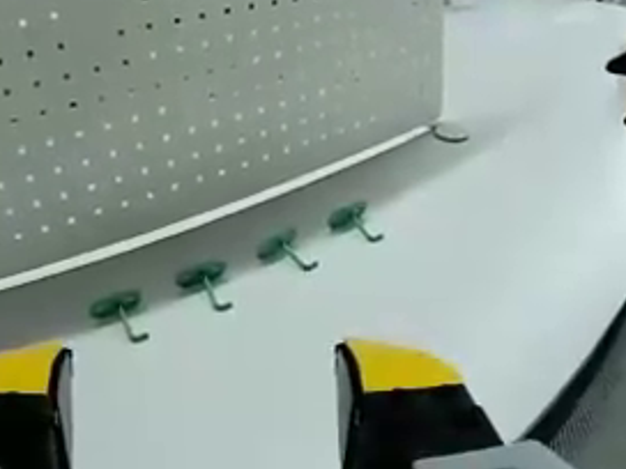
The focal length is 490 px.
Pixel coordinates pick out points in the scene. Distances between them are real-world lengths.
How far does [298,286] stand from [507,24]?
1.174 metres

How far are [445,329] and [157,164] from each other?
28.5 centimetres

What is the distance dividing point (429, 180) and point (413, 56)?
160 mm

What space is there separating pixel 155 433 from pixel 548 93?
0.776 meters

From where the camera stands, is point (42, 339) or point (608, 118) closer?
point (42, 339)

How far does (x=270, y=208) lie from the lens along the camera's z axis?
0.505 m

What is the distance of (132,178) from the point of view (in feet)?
1.352

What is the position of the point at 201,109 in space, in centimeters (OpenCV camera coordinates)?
(-10.1, -11.3, 42.3)

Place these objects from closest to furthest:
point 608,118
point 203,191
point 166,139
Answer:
1. point 166,139
2. point 203,191
3. point 608,118

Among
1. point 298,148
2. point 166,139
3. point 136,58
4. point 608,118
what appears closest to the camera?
point 136,58

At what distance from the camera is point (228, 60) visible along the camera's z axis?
1.367 feet

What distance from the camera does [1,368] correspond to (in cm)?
8.6

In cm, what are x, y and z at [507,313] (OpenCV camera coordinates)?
(15.5, 6.8, 36.4)

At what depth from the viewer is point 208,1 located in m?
0.377

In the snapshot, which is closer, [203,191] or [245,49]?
[245,49]

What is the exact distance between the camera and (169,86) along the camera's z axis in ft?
1.288

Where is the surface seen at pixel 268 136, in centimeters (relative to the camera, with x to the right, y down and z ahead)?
(-4.5, -9.9, 48.4)

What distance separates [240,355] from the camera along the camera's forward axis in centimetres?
34.2

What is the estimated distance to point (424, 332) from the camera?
0.355 m

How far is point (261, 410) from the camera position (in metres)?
0.303

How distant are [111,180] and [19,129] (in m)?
0.096

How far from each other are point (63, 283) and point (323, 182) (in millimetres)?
295

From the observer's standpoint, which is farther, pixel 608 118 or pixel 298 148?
pixel 608 118
